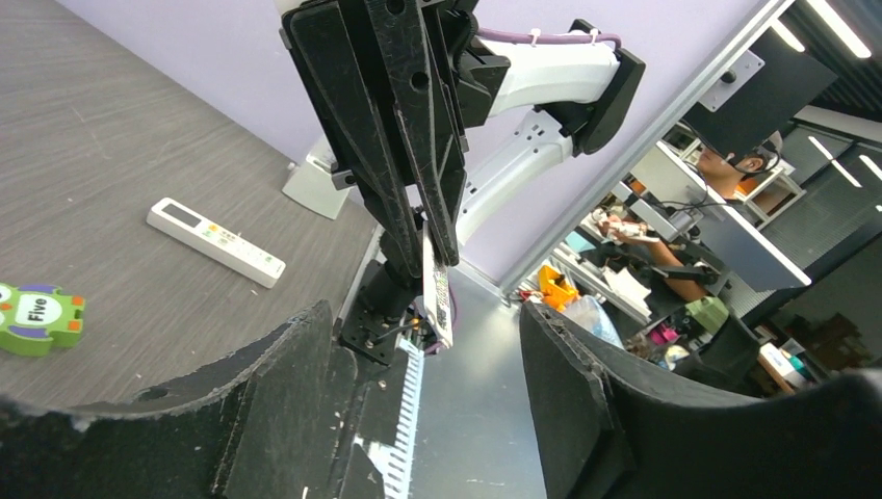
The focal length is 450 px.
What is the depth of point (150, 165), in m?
0.55
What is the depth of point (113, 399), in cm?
33.1
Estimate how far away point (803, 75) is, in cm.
80.8
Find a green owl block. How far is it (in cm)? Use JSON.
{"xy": [41, 314], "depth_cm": 32.5}
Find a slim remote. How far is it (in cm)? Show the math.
Pixel: (173, 217)
Edges: (152, 207), (279, 277)
Size in the image = sqrt((279 - 152)**2 + (277 - 207)**2) = 145 px
True size ~ 15.0 cm
Depth = focal length * true size / size in the image = 450 * 15.0 / 145 = 46.6 cm
